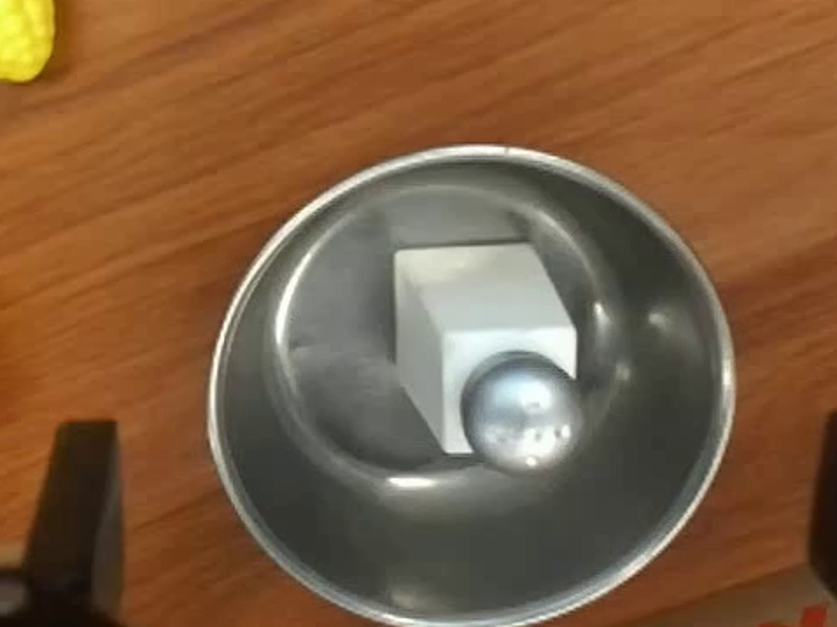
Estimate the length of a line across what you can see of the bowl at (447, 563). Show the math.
Actual span ~ 12.6 cm
Edges: (209, 389), (734, 389)
Span in the image = 734 - 209 = 525 px
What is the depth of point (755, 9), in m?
0.33
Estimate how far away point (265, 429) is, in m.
0.34
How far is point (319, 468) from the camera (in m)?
0.35
